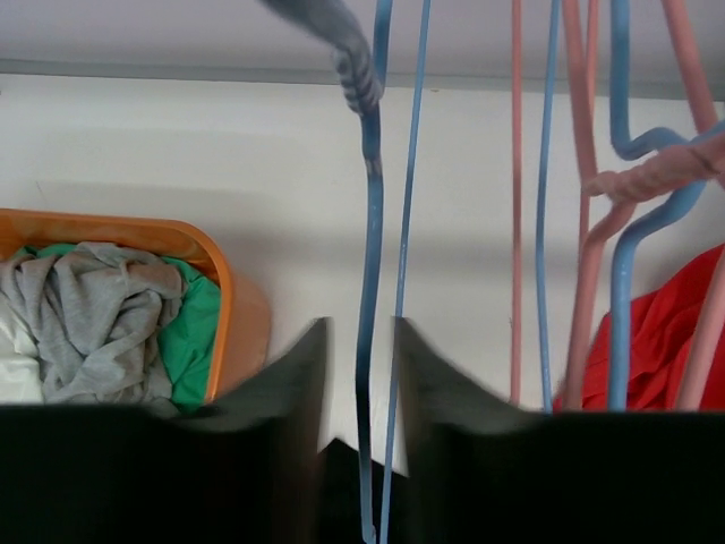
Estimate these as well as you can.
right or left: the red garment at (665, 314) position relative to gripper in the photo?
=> right
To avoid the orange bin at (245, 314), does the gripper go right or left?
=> right
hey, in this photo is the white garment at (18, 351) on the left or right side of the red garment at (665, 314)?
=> left
